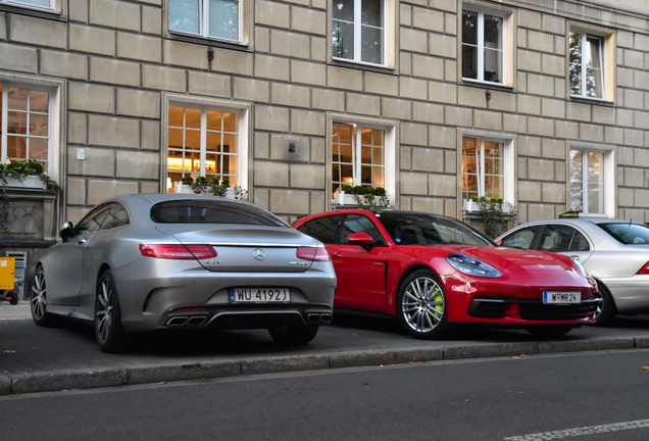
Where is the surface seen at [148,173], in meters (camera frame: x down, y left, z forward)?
(-0.83, 3.09, 14.43)

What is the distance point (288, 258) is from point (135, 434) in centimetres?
280

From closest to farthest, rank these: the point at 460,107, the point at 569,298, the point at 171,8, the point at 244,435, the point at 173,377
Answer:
the point at 244,435
the point at 173,377
the point at 569,298
the point at 171,8
the point at 460,107

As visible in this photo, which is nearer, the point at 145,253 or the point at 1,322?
the point at 145,253

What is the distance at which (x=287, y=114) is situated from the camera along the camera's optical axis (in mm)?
16062

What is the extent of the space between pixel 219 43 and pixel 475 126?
6.54 meters

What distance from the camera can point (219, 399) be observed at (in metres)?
5.70

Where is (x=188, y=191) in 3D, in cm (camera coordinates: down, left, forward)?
(-52, 245, 1476)

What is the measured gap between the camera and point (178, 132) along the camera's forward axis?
597 inches

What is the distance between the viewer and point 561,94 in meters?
20.3

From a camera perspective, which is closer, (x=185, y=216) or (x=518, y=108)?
(x=185, y=216)

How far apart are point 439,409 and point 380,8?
13.8m

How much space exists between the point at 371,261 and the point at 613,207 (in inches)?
529

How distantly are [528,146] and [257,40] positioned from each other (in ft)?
24.5

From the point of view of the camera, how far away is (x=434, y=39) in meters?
18.2

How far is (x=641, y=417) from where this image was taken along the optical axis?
5250 mm

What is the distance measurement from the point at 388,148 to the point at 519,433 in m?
13.2

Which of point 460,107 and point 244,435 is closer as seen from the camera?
point 244,435

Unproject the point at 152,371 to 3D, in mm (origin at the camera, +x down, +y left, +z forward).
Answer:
(1165, 1331, 6359)

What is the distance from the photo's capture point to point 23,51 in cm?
1332

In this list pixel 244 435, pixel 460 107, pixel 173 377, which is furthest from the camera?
pixel 460 107

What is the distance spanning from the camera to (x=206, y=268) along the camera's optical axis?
22.4ft

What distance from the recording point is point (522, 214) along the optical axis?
64.0 ft
